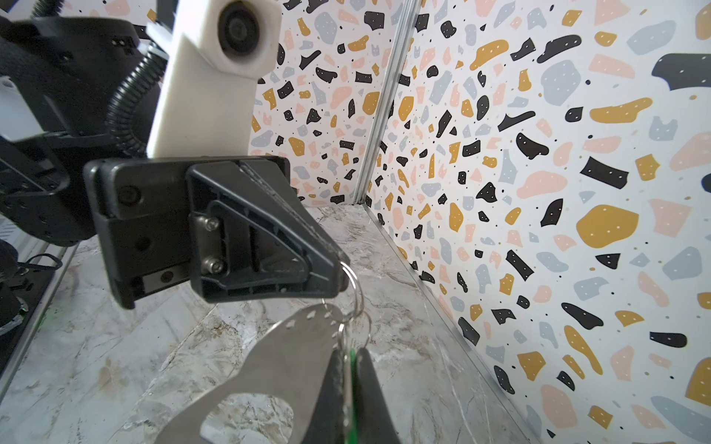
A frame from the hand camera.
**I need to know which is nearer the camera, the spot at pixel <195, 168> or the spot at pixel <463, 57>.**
The spot at pixel <195, 168>.

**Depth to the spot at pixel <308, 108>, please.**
~69.9 centimeters.

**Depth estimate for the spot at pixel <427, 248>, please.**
~66.8 centimeters.

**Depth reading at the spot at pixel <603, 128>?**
~35.7 centimeters.

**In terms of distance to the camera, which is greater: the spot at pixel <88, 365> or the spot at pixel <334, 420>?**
The spot at pixel <88, 365>.

